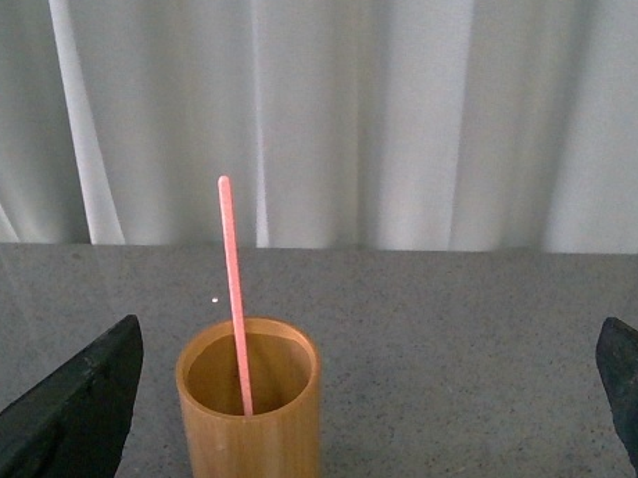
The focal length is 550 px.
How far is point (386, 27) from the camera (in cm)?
53.7
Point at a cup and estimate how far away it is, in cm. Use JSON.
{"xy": [255, 463], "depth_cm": 29.4}
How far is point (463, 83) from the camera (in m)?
0.529
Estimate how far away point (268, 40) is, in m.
0.516
